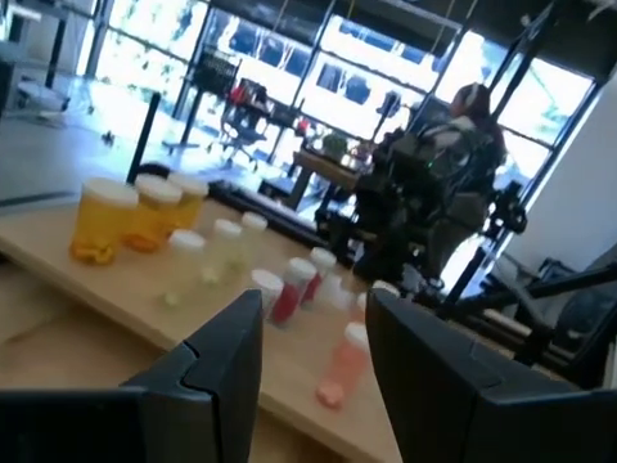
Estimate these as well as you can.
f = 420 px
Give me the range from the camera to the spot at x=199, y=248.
It's about 0.31 m away.
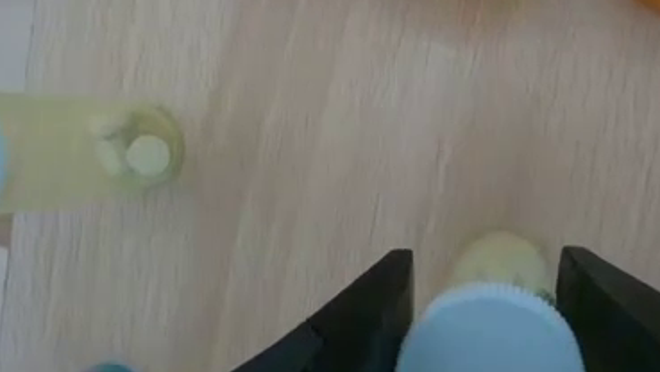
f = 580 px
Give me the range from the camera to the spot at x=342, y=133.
It's about 0.15 m away.
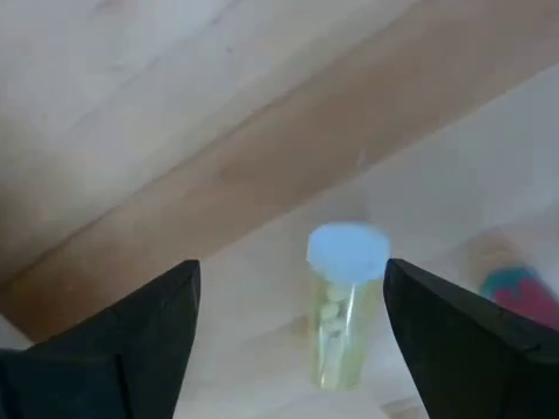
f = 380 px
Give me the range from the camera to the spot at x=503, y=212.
It's about 0.14 m away.
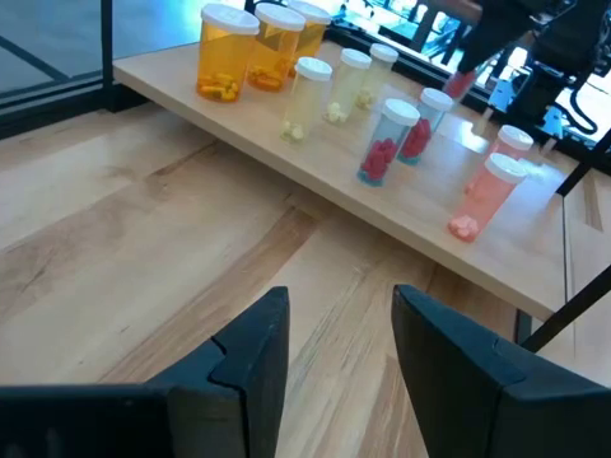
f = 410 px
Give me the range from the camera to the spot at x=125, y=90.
It's about 0.35 m away.
